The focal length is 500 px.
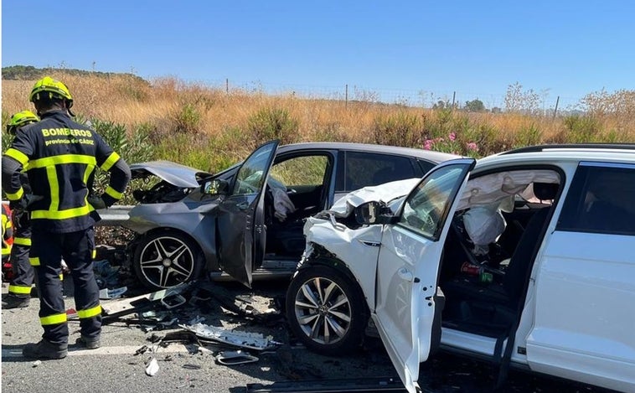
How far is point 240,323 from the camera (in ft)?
15.0

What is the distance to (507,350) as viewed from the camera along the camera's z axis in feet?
9.78

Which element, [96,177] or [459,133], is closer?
[96,177]

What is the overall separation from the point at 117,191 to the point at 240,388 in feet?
6.34

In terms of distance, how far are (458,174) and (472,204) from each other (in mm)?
1079

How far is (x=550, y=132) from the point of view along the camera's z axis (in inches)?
574

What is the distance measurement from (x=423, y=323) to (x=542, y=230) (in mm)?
916

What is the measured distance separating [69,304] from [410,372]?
12.3ft

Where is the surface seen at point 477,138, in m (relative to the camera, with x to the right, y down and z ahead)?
(4.33, -1.56, 13.47)

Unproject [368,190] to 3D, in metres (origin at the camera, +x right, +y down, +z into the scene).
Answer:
(0.44, -0.05, 4.35)

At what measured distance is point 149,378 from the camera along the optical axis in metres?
3.58

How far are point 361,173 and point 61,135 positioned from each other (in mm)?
2863

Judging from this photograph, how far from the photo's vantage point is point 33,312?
189 inches

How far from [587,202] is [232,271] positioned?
2.96 m

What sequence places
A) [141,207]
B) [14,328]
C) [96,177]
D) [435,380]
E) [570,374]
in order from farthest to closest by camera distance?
1. [96,177]
2. [141,207]
3. [14,328]
4. [435,380]
5. [570,374]

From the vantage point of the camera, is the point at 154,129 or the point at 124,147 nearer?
the point at 124,147

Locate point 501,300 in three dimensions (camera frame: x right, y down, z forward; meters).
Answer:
(1.30, 0.74, 3.54)

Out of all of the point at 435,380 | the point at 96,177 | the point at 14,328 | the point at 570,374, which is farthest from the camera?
the point at 96,177

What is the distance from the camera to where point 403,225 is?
345 centimetres

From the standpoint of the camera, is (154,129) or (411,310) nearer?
(411,310)

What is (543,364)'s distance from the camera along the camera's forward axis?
286 centimetres

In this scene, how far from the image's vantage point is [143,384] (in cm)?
350

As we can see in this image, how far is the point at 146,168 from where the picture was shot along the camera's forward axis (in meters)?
5.80
